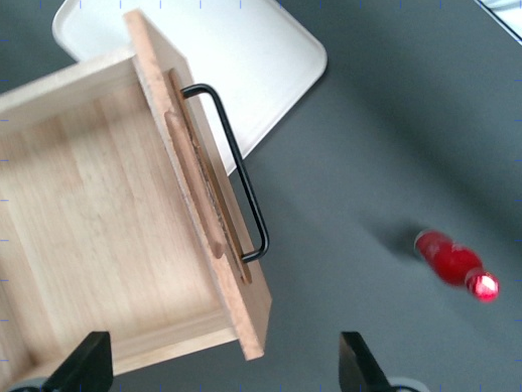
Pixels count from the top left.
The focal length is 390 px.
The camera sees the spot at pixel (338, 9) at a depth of 58 cm.
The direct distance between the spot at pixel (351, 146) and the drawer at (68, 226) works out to 41 cm.
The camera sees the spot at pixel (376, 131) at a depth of 59 cm.
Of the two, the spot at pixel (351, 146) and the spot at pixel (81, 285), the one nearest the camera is the spot at pixel (81, 285).
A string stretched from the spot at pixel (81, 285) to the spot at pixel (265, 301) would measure 21 cm.
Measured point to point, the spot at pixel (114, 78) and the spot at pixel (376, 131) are 38 cm apart.
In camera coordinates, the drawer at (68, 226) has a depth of 43 cm.
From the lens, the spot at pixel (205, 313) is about 41 cm away.
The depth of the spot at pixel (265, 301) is 42 cm.
